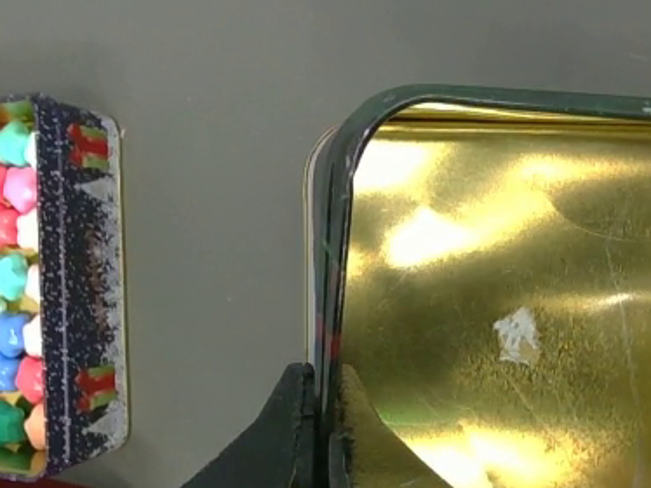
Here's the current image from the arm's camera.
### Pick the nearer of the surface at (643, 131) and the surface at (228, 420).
The surface at (643, 131).

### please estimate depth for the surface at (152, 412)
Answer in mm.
About 330 millimeters.

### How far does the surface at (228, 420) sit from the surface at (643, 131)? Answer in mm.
About 216 millimeters.

